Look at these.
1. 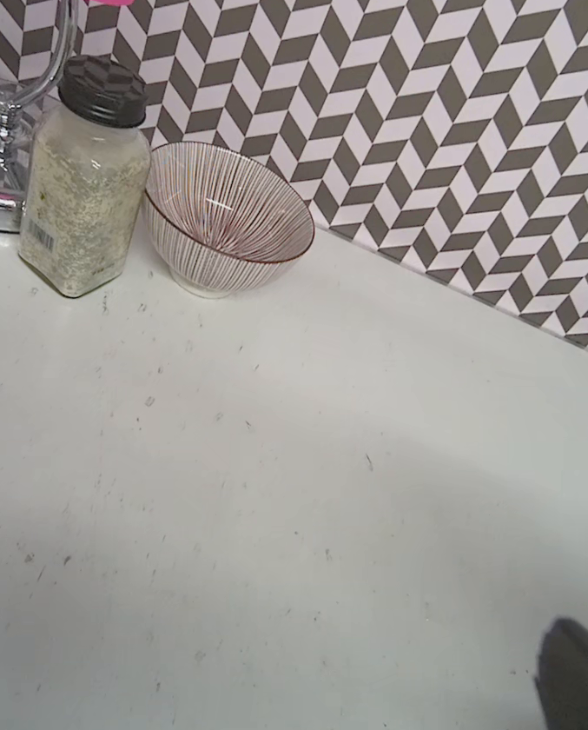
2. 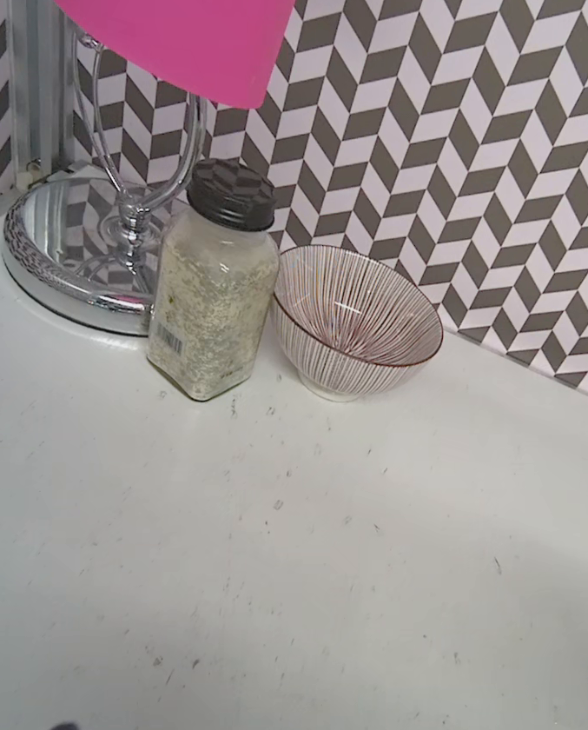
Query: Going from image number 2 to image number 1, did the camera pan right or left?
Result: right
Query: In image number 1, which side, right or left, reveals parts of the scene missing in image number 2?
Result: right
